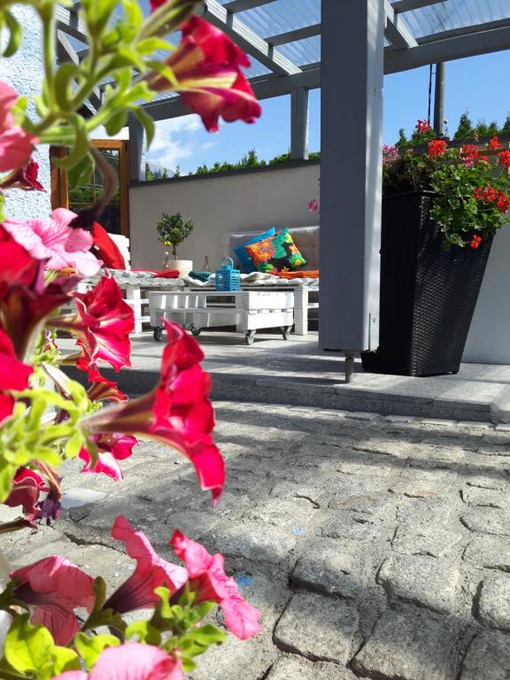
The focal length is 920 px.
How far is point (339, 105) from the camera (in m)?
4.118
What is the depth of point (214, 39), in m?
2.490
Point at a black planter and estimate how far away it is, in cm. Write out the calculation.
Position in the image: (423, 292)
Edge pixels: (423, 191), (423, 375)
Apparent size = 375 - 191 = 184 px
True size: about 86.4 cm
Distance from the camera = focal length * true size / apparent size = 920 * 86.4 / 184 = 432.0 cm
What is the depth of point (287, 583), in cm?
309.9
